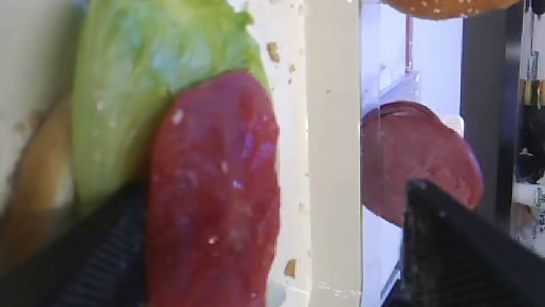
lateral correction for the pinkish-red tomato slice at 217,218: Left by 15 mm
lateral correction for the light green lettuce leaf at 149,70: Left by 28 mm
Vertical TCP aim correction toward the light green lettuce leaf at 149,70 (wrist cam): Up
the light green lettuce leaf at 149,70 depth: 113 mm
